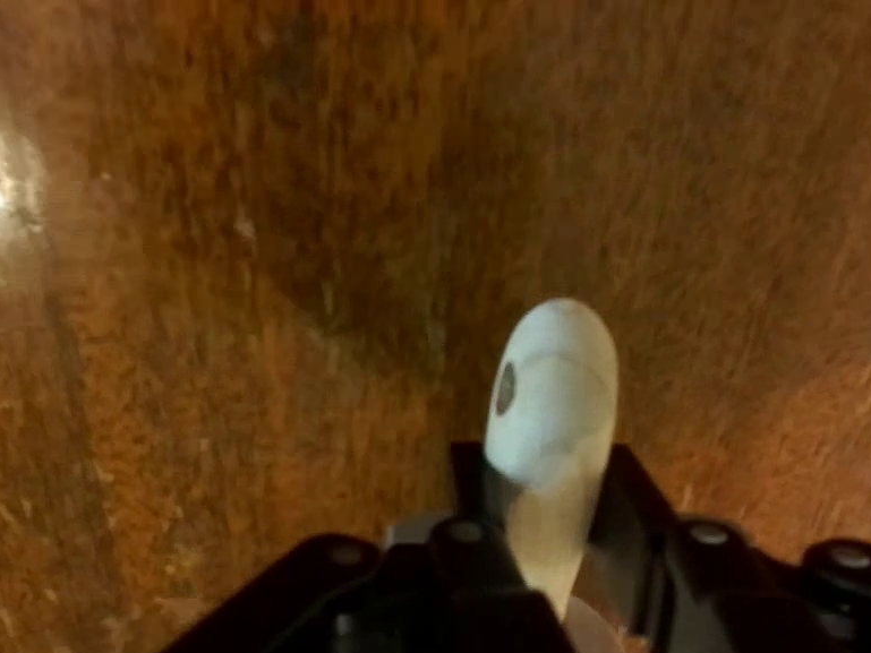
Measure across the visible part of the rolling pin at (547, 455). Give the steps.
Actual span ≈ 2.2 cm
Edge pixels: (484, 441), (606, 468)
Span in the image = √((606 − 484)² + (468 − 441)²) = 125 px
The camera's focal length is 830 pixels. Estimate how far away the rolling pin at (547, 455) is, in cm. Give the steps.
Depth = focal length × actual span / span in the image = 830 × 2.2 / 125 = 14.6 cm
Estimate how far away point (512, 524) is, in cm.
15.1
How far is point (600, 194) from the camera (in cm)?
16.4
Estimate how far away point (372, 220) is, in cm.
15.7
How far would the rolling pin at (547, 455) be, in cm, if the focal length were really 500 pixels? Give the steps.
Depth = focal length × actual span / span in the image = 500 × 2.2 / 125 = 8.8 cm
